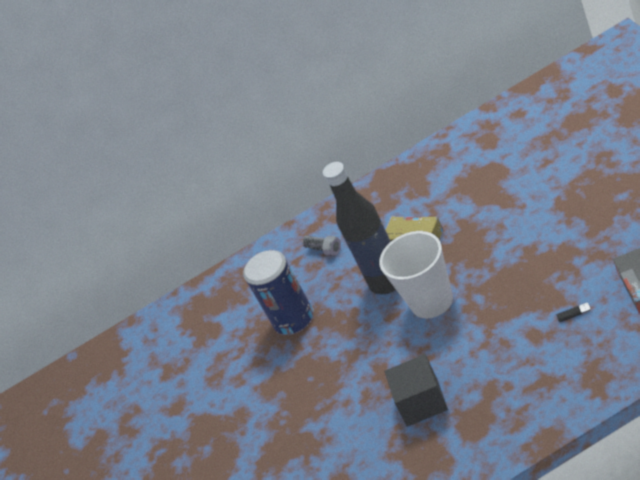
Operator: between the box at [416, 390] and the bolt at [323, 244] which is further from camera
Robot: Looks like the bolt.
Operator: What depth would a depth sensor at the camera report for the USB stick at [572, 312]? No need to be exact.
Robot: Roughly 2.0 m from the viewpoint.
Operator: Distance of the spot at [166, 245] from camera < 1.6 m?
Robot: no
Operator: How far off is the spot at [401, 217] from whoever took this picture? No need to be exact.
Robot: Roughly 2.2 m.
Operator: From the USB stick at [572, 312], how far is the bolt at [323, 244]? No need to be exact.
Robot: ~0.4 m
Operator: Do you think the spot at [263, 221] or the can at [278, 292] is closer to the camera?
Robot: The can at [278, 292] is closer.
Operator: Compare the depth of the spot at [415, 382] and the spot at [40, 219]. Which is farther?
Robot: The spot at [40, 219] is further.
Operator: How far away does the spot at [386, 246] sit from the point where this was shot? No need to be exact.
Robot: The spot at [386, 246] sits about 2.1 m away.
